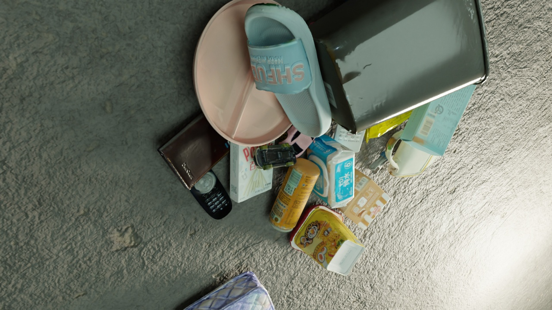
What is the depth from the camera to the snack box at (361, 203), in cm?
86.7
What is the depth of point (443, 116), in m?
0.737
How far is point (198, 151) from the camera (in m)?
0.636
